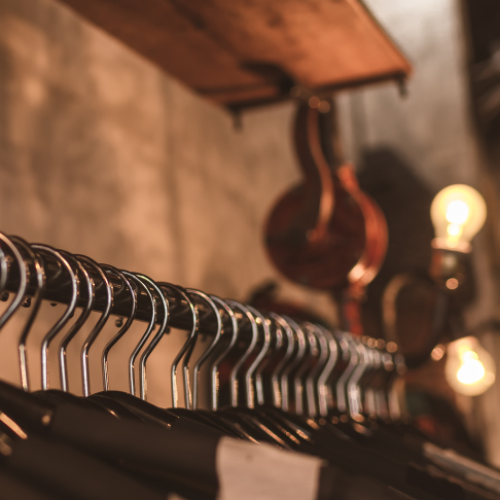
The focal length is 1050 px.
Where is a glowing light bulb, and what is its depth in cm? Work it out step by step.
Pixel: (457, 217)
Edges: (450, 249), (465, 184)
Apparent size = √((465 − 450)² + (249 − 184)²) = 67 px
Real size ≈ 9.8 cm
Distance = focal length × real size / apparent size = 1050 × 9.8 / 67 = 153.6 cm
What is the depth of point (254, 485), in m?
0.492
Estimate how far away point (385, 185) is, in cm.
216.9
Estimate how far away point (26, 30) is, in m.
1.188
